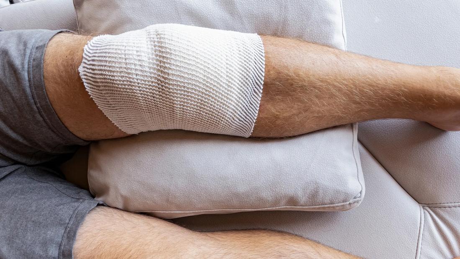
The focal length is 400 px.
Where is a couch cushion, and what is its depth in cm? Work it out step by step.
Position in the image: (226, 172)
Edge pixels: (88, 172), (361, 172)
Apparent span = 361 − 88 = 273 px
Actual span ≈ 40.0 cm
Distance from the camera = focal length × actual span ÷ apparent span = 400 × 40.0 ÷ 273 = 58.6 cm
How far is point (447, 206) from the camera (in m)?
0.621
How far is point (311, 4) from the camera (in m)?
0.613
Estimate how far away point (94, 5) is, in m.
0.622
